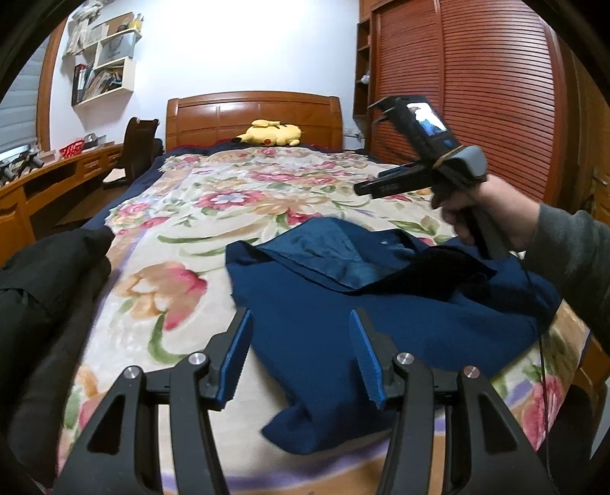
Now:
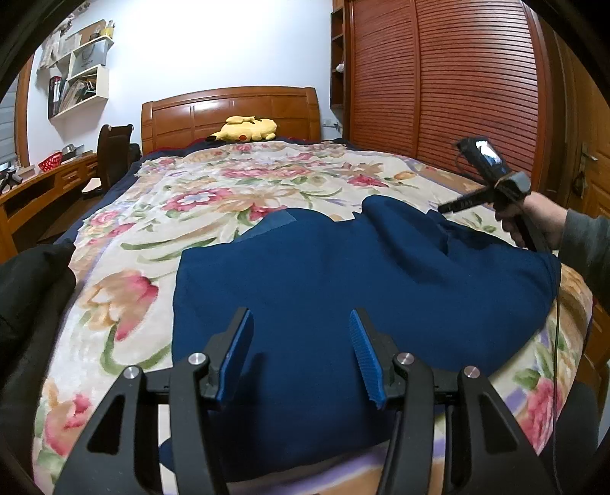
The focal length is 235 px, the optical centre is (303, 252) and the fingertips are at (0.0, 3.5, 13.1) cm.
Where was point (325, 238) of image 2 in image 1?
[356, 246]
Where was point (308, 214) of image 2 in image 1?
[343, 223]
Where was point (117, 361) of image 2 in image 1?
[168, 350]
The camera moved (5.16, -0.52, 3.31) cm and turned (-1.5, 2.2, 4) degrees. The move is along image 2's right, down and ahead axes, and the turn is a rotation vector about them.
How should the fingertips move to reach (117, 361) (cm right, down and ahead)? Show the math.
Same point in image 1: (168, 350)
Lens distortion: too large to triangulate
Depth ~ 16.6 cm
Right of the camera ~ -19.2 cm
Down from the camera ~ 11.3 cm
Offset = (right, down, depth) - fingertips = (-19.2, 11.3, 16.6) - (0.0, 3.5, 13.1) = (-19.2, 7.8, 3.5) cm
Between the fingers? no
